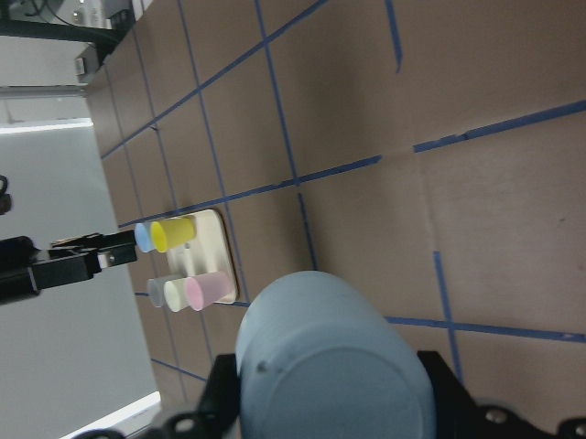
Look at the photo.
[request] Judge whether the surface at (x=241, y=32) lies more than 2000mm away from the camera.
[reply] Nope
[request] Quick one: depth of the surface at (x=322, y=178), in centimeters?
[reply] 68.6
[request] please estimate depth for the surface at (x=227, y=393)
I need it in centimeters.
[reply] 12.9
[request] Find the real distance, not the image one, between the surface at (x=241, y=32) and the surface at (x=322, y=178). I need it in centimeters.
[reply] 30.9
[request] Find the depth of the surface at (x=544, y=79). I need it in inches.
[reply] 16.7
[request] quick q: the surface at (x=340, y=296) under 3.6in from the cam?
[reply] Nope
